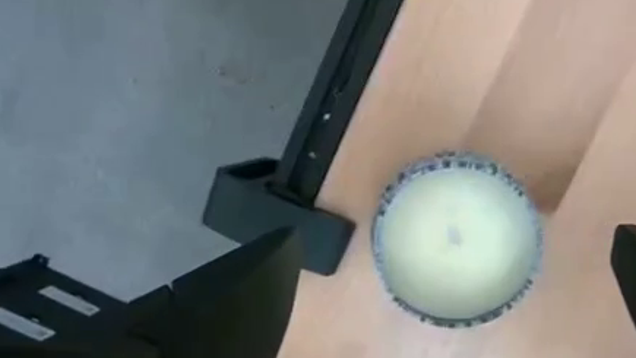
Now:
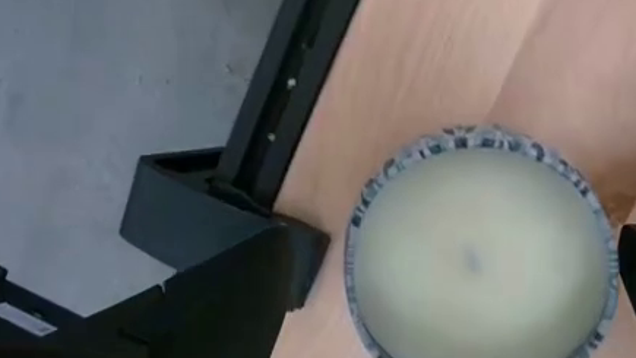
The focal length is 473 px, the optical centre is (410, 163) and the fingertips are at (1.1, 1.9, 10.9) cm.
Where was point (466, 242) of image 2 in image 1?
[451, 227]
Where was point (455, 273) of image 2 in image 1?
[444, 246]
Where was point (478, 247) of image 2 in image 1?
[459, 230]
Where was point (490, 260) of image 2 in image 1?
[466, 238]
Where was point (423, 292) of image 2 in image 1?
[424, 258]
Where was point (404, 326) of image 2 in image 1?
[410, 279]
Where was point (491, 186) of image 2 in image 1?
[465, 191]
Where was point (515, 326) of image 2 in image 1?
[481, 278]
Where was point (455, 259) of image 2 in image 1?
[444, 237]
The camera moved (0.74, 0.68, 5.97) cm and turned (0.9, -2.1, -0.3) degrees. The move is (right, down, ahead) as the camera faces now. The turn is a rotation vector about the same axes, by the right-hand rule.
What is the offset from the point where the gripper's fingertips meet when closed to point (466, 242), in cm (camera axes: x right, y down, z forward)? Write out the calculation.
Same point in image 1: (451, 227)
Lens distortion: small
With the camera's turn undone = (451, 227) rotated by (-0.9, 2.1, 0.3) degrees = (468, 235)
Disparity in y = 235 - 242 = -7 px, too small to triangulate
Depth by eye ≈ 10.4 cm
Right of the camera = (x - centre x) * depth / focal length = (466 - 410) * 10.4 / 473 = 1.2 cm
Down from the camera = (y - centre y) * depth / focal length = (242 - 163) * 10.4 / 473 = 1.7 cm
From the fingertips = (right, down, depth) - fingertips = (1.2, 1.7, 10.4) - (1.1, 1.9, 10.9) = (0.1, -0.2, -0.5) cm
Between the fingers? yes
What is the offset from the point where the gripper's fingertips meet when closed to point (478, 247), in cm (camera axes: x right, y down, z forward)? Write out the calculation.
Same point in image 1: (459, 230)
Lens distortion: small
With the camera's turn undone = (459, 230) rotated by (-0.9, 2.1, 0.3) degrees = (476, 238)
Disparity in y = 238 - 247 = -9 px, too small to triangulate
Depth by eye ≈ 10.4 cm
Right of the camera = (x - centre x) * depth / focal length = (478 - 410) * 10.4 / 473 = 1.5 cm
Down from the camera = (y - centre y) * depth / focal length = (247 - 163) * 10.4 / 473 = 1.8 cm
From the fingertips = (right, down, depth) - fingertips = (1.5, 1.8, 10.4) - (1.1, 1.9, 10.9) = (0.4, -0.1, -0.5) cm
Between the fingers? yes
